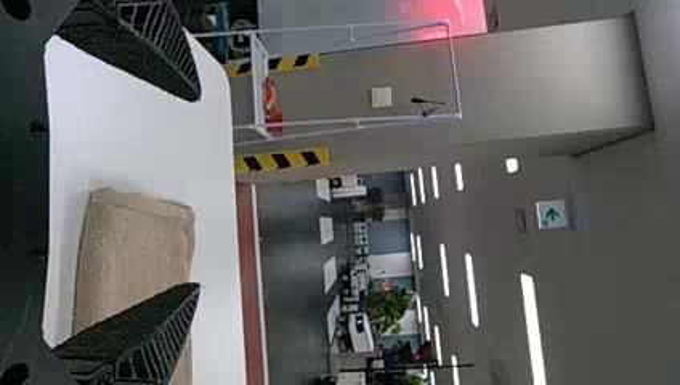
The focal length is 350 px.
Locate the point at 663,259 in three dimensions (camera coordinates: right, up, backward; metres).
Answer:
(1.890, -0.398, -2.013)

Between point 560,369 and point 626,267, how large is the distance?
1523 millimetres

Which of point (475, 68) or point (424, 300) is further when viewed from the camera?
point (424, 300)

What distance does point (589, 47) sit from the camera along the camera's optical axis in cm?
205.2

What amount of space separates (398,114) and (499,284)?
3680 mm

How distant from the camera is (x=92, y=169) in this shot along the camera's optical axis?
1.003ft

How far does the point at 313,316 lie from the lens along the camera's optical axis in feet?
17.366

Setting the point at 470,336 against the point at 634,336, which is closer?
the point at 634,336

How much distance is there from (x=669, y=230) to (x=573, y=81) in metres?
1.006

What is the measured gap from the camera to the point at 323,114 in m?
2.190

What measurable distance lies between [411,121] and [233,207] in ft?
5.345

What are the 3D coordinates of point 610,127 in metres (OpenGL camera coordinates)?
(1.566, 0.369, -1.992)

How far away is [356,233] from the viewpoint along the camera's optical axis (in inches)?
416.70

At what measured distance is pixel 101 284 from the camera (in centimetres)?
29.1

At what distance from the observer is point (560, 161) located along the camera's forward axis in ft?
9.830

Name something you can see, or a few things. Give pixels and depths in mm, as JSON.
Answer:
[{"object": "green-arrow sign", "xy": [552, 214], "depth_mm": 2875}]

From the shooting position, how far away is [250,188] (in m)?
3.111

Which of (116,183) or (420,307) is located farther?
(420,307)
